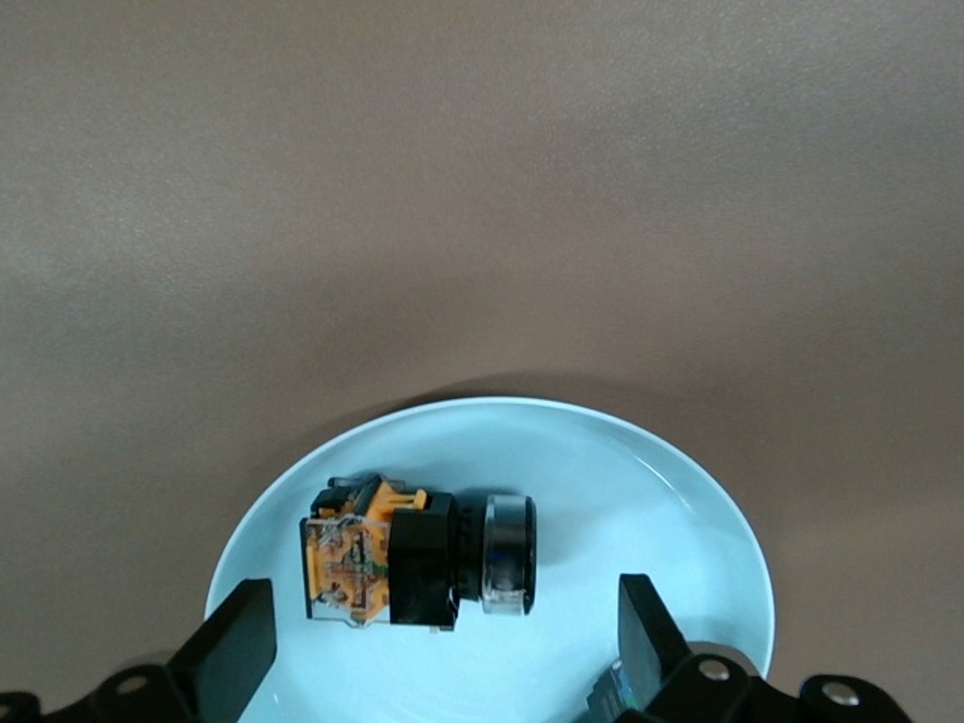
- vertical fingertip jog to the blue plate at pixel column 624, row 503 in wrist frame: Up: 1.5 cm
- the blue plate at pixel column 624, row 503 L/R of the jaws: Right
